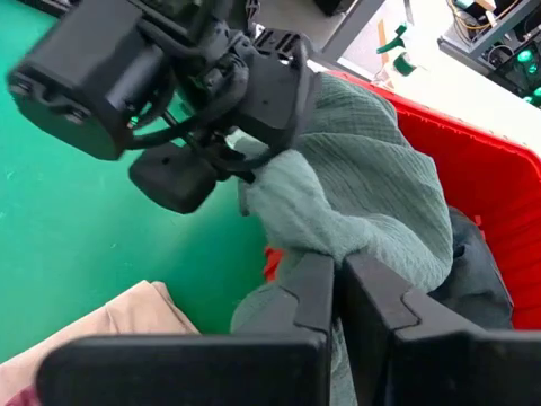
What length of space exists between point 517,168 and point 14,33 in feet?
2.645

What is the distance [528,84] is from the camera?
311.1cm

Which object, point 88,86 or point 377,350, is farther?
point 88,86

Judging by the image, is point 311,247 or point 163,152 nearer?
point 311,247

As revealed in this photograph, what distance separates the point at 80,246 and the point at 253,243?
8.80 inches

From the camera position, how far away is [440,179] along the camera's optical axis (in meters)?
0.625

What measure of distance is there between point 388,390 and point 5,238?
483mm

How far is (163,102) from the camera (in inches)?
9.22

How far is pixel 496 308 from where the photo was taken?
1.632 ft

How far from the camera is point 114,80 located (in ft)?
0.637

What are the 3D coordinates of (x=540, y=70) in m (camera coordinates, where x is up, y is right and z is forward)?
(1.146, 2.332, 2.980)

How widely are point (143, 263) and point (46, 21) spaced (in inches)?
16.06

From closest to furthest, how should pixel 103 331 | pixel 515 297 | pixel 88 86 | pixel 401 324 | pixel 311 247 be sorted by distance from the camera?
pixel 401 324 → pixel 311 247 → pixel 88 86 → pixel 103 331 → pixel 515 297

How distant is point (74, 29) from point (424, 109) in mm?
470

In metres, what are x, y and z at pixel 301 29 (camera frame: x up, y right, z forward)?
(1.109, 0.201, 2.329)

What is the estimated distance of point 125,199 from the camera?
49.8 cm

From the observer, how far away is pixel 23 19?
56.0cm

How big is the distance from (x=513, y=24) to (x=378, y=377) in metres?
4.009

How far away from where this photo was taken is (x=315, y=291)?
71 millimetres

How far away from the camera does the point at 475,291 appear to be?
496mm

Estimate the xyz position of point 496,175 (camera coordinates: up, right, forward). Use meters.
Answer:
(0.048, 0.394, 0.609)

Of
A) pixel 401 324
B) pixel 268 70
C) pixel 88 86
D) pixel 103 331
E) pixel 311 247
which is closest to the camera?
pixel 401 324

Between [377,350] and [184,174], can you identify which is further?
[184,174]
